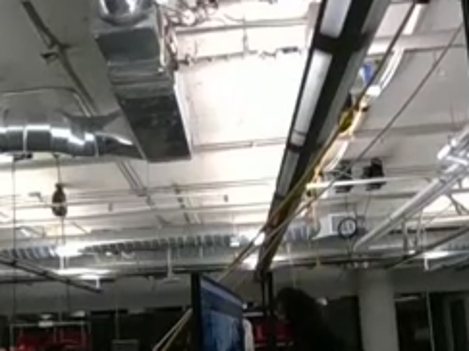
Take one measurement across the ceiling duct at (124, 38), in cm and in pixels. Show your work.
Actual span ≈ 29.2 cm
Opposite edges: (101, 47), (163, 25)
Span in the image = √((163 − 101)² + (47 − 25)²) = 66 px
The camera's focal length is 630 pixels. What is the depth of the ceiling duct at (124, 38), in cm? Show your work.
Distance from the camera = focal length × actual span ÷ span in the image = 630 × 29.2 ÷ 66 = 278.7 cm
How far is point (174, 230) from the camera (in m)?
5.66
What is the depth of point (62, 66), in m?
3.60
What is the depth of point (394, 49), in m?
3.37
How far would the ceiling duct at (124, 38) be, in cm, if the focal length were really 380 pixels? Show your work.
Distance from the camera = focal length × actual span ÷ span in the image = 380 × 29.2 ÷ 66 = 168.1 cm
